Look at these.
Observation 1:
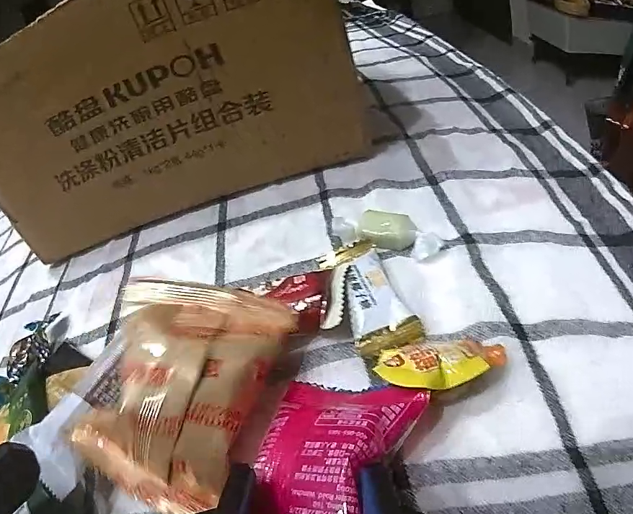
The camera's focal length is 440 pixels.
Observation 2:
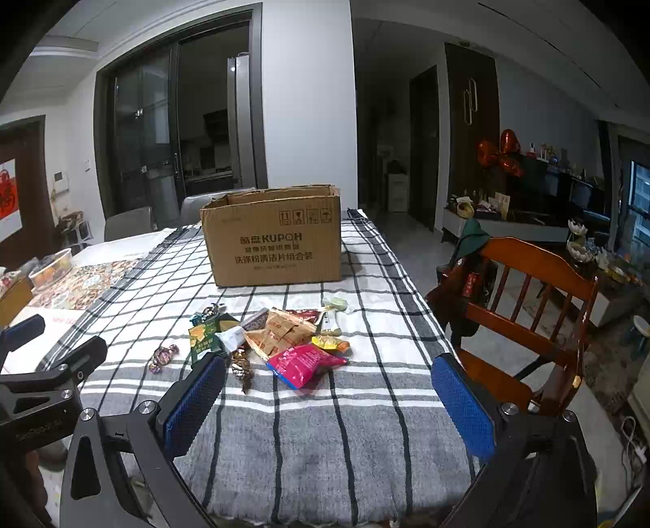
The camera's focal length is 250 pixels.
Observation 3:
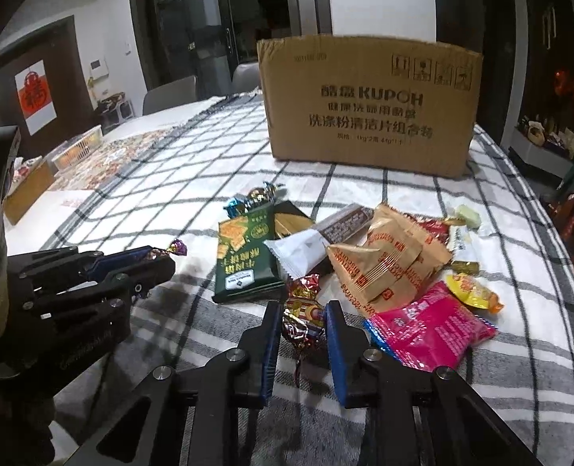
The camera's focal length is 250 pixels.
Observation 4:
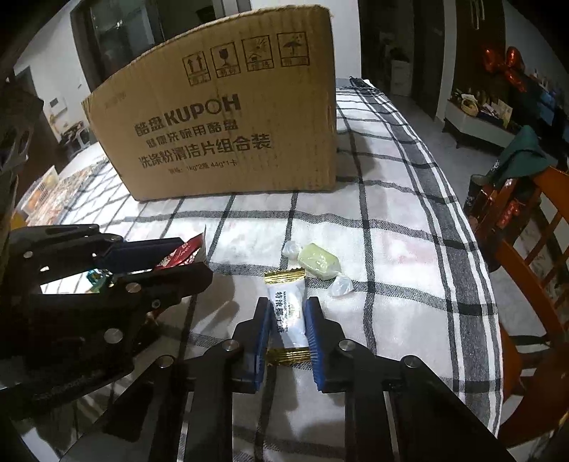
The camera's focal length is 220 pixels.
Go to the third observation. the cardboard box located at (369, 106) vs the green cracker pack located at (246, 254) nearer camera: The green cracker pack.
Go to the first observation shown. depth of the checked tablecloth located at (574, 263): 174 millimetres.
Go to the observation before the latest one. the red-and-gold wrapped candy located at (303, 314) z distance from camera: 127 millimetres.
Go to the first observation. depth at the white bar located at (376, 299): 172 millimetres.
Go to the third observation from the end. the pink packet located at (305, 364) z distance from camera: 247 millimetres.
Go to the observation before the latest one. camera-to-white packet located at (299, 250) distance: 151 millimetres.
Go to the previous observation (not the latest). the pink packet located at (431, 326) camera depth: 103 millimetres.
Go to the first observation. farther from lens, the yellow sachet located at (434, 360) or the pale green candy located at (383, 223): The pale green candy.
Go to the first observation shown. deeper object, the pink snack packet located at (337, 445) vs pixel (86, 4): Pixel (86, 4).
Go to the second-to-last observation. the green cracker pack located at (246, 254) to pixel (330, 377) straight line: 99 millimetres.
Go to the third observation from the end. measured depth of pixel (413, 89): 2581 millimetres.
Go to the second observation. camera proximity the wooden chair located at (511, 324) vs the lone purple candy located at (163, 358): The lone purple candy.
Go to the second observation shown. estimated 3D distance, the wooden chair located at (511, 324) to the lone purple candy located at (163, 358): 653 millimetres.
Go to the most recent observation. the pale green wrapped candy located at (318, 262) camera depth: 138 millimetres.
